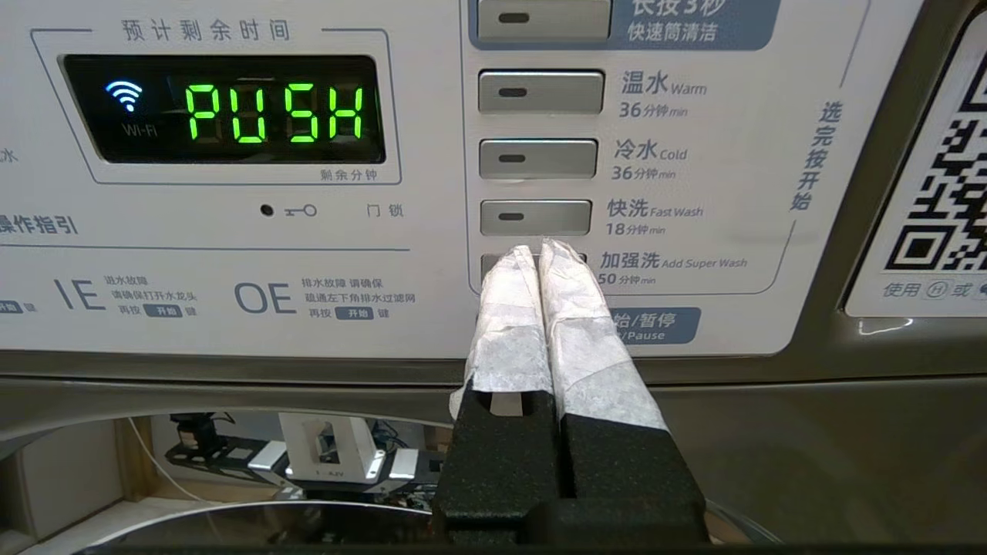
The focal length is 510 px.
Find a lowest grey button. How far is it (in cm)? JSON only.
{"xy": [512, 218], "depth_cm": 13.8}
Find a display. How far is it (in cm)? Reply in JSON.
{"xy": [176, 109], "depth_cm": 12.4}
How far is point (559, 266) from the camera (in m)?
0.118
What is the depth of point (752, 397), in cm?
17.7
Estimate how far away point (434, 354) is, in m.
0.161
